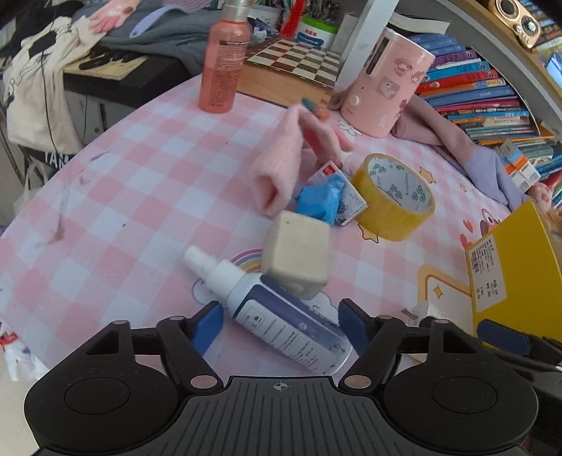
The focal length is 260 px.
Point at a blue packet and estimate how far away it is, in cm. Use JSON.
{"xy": [319, 200], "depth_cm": 20.8}
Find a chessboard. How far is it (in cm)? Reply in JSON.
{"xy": [309, 62], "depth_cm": 34.8}
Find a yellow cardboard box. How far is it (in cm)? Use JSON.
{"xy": [506, 285], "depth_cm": 19.8}
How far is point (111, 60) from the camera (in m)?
0.281
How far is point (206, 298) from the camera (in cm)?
16.6
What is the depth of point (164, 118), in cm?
24.9
